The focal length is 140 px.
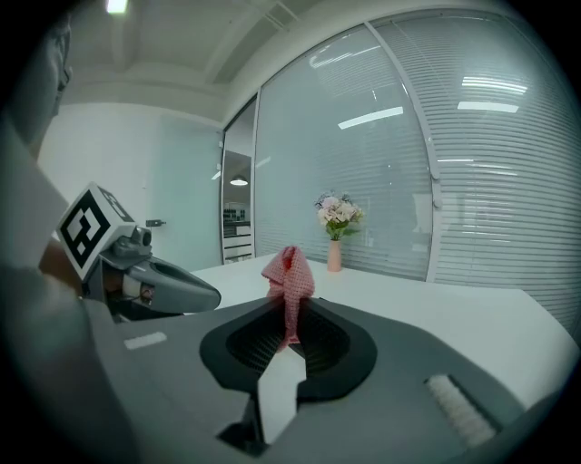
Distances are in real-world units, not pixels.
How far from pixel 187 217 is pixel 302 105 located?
1.647m

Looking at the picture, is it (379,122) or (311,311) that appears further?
(379,122)

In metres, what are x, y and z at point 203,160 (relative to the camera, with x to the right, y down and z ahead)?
(-1.163, -0.905, 1.510)

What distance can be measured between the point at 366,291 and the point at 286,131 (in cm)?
96.2

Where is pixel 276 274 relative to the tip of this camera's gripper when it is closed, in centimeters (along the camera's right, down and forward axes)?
(-0.7, -1.5, 0.7)

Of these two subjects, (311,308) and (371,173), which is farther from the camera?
(371,173)

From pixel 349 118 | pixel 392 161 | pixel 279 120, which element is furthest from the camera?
pixel 279 120

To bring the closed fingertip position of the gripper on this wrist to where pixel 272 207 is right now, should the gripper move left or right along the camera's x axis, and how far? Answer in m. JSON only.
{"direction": "left", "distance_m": 0.125}

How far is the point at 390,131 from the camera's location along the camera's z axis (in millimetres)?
404

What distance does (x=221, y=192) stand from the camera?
1720 millimetres

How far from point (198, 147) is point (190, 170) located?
35.1 centimetres

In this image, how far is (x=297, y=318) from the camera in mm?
98

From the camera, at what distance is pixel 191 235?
4.771 ft

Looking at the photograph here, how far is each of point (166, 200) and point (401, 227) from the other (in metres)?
2.039

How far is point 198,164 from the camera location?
146.4 cm

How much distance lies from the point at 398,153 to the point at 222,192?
1.902 meters

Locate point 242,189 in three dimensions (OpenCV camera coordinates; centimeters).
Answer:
(-92.0, -74.0, 241.7)

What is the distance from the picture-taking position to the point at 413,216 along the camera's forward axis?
0.394 metres

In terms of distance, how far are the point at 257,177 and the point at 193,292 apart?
1042mm

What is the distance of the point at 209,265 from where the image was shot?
1616mm

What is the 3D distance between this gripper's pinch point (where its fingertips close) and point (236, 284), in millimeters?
389

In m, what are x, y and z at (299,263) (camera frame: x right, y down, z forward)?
(0.006, 0.028, 0.110)

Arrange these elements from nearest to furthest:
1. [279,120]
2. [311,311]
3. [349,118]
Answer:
[311,311] < [349,118] < [279,120]

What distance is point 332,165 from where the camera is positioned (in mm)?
601

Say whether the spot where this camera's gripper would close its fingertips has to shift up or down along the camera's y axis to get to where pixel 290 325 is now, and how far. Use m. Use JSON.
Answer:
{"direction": "down", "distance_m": 0.026}

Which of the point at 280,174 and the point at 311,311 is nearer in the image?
the point at 311,311

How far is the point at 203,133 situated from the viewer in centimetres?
145.0
